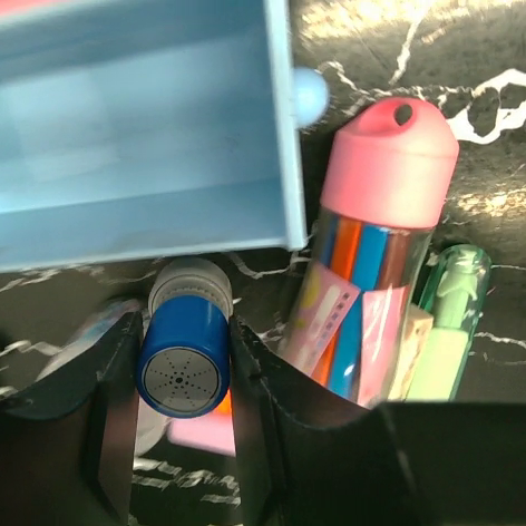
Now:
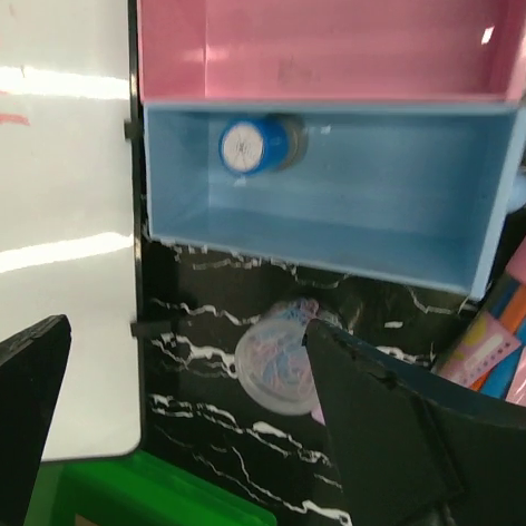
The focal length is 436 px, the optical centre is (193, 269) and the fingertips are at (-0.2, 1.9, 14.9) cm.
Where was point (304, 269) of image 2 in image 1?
[108, 265]
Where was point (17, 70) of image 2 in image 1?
out of view
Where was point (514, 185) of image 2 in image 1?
[296, 89]
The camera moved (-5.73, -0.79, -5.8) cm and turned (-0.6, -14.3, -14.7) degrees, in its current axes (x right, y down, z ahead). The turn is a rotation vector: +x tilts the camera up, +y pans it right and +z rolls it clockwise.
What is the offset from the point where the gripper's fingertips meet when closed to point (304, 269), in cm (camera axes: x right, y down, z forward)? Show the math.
In image 1: (108, 265)
Lens distortion: small
With the camera's turn undone = (108, 265) rotated by (0.6, 14.3, 14.7) degrees = (221, 253)
Parallax in x = 221 - 304 = -83 px
Pixels from centre = 221 - 193 = 28 px
Depth = (focal length * move right - pixels from centre * move ahead) / parallax = (436 * (-5.73) - 28 * (-5.8)) / (-83) = (-2498.28 - (-162.4)) / (-83) = -2335.88 / (-83) = 28.1 cm
Right of the camera = (x - centre x) * depth / focal length = (304 - 193) * 28.1 / 436 = 7.2 cm
Down from the camera = (y - centre y) * depth / focal length = (269 - 269) * 28.1 / 436 = 0.0 cm
Offset = (right, down, depth) - fingertips = (7.2, 0.0, 28.1) - (-0.2, 1.9, 14.9) = (7.4, -1.9, 13.2) cm
Is that point where the fingertips would close? no
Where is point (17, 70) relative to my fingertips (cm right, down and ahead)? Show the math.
In image 1: out of view, so can't triangulate
Estimated depth: about 27.2 cm
Right of the camera = (x - centre x) * depth / focal length = (17 - 193) * 27.2 / 436 = -11.0 cm
Down from the camera = (y - centre y) * depth / focal length = (70 - 269) * 27.2 / 436 = -12.4 cm
Offset = (right, down, depth) - fingertips = (-11.0, -12.4, 27.2) - (-0.2, 1.9, 14.9) = (-10.8, -14.3, 12.3) cm
Is that point where the fingertips would close? no
